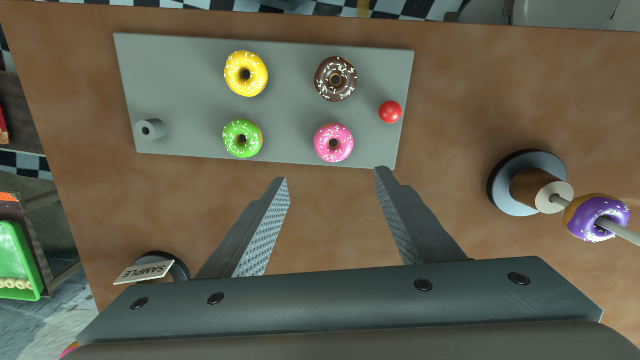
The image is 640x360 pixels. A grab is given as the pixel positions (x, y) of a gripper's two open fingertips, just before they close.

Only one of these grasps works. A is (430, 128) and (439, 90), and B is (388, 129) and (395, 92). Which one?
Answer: B

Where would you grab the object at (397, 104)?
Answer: [[378, 129], [397, 90]]

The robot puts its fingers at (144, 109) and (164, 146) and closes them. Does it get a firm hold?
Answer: Yes

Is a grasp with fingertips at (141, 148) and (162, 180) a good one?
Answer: No

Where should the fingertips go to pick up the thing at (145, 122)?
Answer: [[146, 110], [161, 146]]

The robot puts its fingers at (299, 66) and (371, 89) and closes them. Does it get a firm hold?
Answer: Yes

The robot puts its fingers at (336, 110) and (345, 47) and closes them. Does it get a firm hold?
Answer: Yes

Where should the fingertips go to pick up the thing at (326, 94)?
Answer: [[307, 67], [362, 91]]

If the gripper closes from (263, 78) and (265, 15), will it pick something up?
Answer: No

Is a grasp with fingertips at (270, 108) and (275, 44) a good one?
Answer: No

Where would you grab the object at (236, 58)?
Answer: [[247, 104], [250, 40]]

